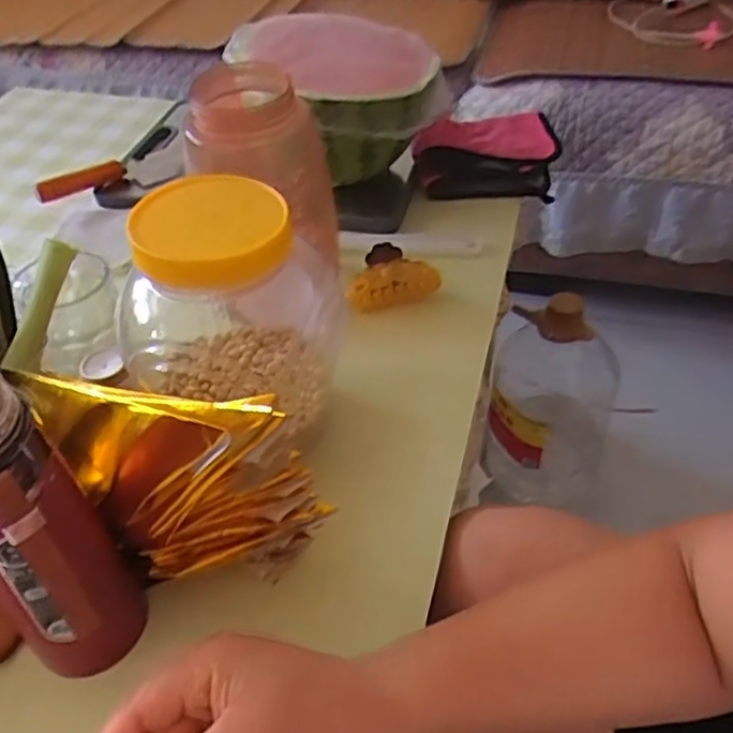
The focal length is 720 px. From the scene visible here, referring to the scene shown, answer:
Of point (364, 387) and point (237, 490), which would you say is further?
point (364, 387)

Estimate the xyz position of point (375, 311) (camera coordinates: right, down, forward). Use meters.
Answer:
(0.008, -0.049, 0.639)

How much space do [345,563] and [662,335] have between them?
1016 mm

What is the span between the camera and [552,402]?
109.3 centimetres

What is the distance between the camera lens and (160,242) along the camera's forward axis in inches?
15.80

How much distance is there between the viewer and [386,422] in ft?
1.90

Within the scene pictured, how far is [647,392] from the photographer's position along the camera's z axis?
1.22m

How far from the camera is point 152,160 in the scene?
0.82 metres

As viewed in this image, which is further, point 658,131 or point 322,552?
point 658,131

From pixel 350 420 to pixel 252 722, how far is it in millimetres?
277

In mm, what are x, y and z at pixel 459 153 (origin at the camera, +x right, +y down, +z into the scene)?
(100, -229, 773)

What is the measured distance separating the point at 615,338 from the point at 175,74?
36.51 inches

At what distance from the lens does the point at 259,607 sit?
462 millimetres

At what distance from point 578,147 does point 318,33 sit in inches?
23.65

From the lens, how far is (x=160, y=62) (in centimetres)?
128.5

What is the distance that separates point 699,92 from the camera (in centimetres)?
109.9

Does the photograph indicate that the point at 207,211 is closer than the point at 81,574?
No

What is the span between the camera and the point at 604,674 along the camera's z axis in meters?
0.37

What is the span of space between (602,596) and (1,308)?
42.5cm

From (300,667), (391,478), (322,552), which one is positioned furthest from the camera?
(391,478)

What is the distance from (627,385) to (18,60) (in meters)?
1.26

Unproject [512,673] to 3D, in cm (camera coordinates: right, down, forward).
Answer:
(7.4, 15.5, 36.2)

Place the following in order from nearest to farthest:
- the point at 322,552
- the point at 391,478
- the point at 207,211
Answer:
the point at 207,211
the point at 322,552
the point at 391,478
